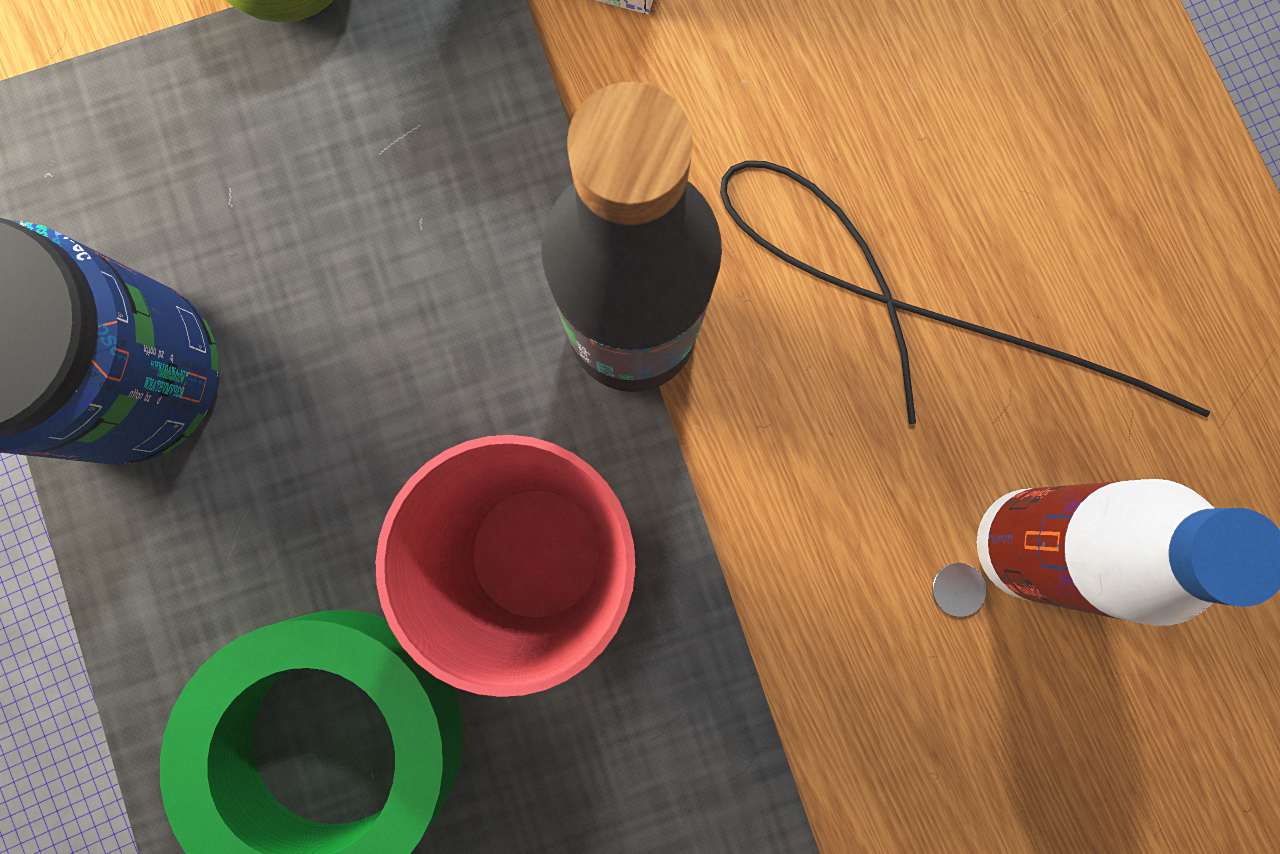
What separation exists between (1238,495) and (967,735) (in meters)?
0.170

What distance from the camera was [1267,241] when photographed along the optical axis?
0.473 m

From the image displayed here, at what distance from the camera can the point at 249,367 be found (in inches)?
18.23

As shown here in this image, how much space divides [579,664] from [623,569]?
36mm

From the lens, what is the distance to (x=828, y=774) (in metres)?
0.449

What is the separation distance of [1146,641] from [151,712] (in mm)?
456

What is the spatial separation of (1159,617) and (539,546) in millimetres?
251

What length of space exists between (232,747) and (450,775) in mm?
95

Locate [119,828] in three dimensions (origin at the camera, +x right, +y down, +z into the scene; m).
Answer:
(-0.671, 0.518, 1.274)

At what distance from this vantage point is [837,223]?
473 millimetres

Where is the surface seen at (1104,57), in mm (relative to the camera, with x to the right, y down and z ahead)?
(227, -180, 482)

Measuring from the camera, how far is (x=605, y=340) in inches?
13.31

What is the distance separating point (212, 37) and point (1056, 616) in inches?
19.13

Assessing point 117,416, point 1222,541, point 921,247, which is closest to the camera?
point 1222,541

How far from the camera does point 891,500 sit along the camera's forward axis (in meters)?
0.461

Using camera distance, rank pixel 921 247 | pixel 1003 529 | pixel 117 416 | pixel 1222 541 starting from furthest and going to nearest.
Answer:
pixel 921 247 → pixel 1003 529 → pixel 117 416 → pixel 1222 541

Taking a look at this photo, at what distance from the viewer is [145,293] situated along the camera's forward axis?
0.402 m

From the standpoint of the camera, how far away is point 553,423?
0.461 meters

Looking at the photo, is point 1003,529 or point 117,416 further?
point 1003,529

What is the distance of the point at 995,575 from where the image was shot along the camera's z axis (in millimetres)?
446

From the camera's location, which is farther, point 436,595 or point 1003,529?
point 1003,529

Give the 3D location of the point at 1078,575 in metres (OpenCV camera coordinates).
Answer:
(0.159, 0.054, 0.357)
